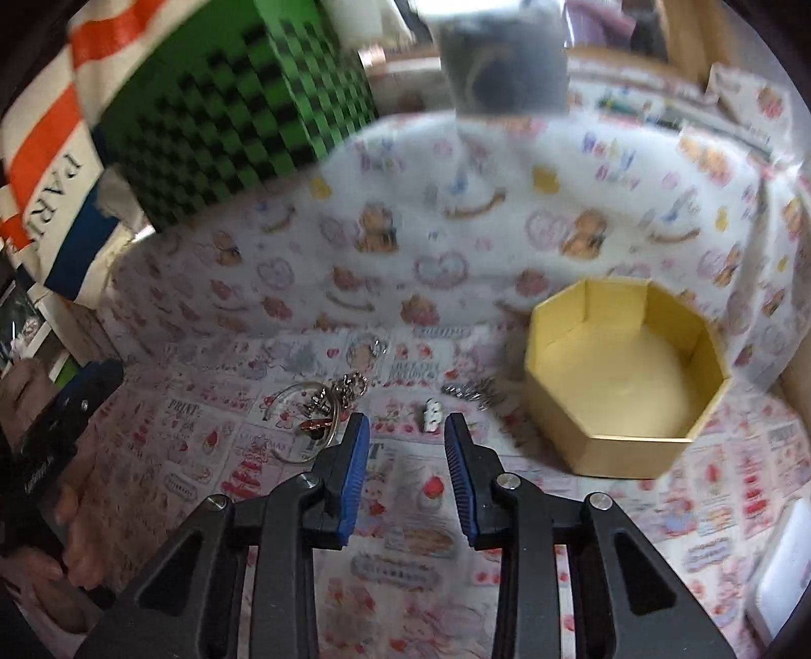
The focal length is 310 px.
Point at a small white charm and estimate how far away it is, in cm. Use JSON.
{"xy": [432, 419], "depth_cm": 18.2}
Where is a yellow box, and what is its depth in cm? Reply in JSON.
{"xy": [626, 371], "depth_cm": 16.3}
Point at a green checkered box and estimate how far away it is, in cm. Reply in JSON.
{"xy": [209, 117], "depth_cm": 11.7}
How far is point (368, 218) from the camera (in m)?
0.185
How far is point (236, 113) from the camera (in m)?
0.117
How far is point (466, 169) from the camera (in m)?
0.150
